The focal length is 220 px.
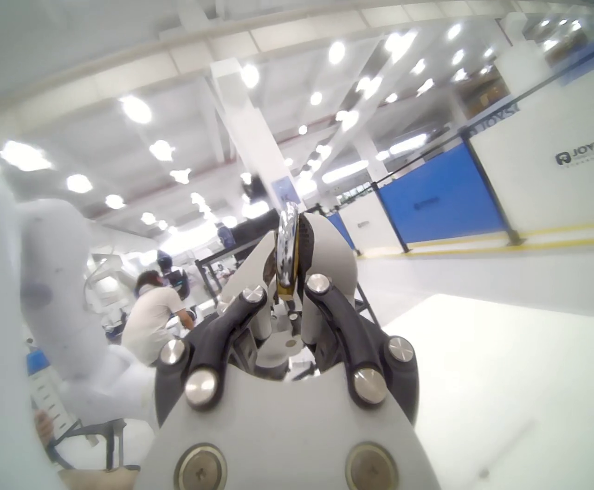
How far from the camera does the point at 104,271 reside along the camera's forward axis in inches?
182.16

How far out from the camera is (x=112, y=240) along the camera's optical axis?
498.4 cm

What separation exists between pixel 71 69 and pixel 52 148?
49.38 inches

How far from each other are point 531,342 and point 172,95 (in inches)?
171.11

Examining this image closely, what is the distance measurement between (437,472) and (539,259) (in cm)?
205.0

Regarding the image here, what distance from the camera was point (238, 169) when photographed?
217.45 inches

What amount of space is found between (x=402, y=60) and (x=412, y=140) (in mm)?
1851

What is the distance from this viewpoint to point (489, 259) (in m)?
1.909

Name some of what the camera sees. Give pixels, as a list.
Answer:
- brass padlock (287, 253)

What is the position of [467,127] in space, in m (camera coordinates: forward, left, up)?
(1.897, -1.528, 0.958)

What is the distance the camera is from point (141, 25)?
8.249 ft

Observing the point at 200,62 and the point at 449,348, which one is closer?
the point at 449,348

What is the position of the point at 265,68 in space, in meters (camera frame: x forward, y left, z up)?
(3.554, 0.484, 2.718)

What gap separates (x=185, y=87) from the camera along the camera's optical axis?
3253 millimetres

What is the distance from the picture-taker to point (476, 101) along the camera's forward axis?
5003 mm

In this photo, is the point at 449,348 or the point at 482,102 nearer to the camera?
the point at 449,348

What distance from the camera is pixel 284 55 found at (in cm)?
348.7

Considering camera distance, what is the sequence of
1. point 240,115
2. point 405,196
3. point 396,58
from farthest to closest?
1. point 396,58
2. point 240,115
3. point 405,196
